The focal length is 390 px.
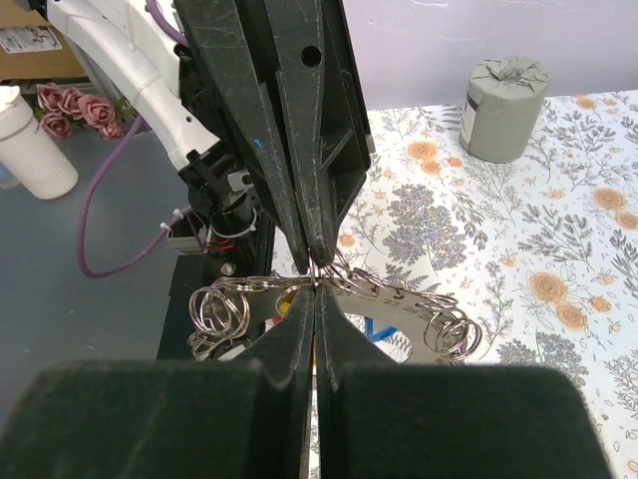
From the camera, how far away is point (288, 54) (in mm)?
150

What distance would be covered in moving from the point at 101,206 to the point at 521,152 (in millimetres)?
660

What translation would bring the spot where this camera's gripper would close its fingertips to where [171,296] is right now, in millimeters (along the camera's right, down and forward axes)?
(-188, 49, 353)

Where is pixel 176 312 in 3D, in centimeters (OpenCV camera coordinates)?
(-17.8, 8.6, 48.8)

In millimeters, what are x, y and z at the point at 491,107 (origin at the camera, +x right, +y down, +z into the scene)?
(233, -184, 525)

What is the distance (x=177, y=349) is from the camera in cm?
45.7

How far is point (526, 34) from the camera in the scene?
650mm

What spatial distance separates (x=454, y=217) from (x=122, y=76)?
43.1cm

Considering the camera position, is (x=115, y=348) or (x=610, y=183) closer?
(x=115, y=348)

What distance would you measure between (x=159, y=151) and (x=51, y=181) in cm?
17.5

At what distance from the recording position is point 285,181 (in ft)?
0.46

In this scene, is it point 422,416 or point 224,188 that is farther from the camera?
point 224,188

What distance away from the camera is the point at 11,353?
0.48m

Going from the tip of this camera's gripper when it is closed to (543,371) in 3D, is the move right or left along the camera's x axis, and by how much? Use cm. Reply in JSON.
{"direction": "right", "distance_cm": 2.1}

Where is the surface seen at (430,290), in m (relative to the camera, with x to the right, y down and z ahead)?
(0.133, 0.056, 0.471)

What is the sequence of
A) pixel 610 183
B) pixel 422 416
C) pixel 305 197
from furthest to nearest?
pixel 610 183 → pixel 305 197 → pixel 422 416

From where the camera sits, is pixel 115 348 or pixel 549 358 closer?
pixel 549 358

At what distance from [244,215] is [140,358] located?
0.703ft

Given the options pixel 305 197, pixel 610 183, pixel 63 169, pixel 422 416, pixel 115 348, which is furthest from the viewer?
pixel 63 169

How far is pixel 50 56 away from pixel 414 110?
705mm

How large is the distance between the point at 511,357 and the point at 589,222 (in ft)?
0.76

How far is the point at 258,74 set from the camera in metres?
0.16

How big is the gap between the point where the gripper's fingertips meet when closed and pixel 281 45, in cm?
9.7

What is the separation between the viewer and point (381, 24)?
64.3cm

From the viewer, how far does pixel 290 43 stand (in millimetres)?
150

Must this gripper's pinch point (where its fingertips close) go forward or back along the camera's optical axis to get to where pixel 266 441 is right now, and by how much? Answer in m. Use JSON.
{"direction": "back", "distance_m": 0.104}

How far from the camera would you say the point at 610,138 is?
1.963ft
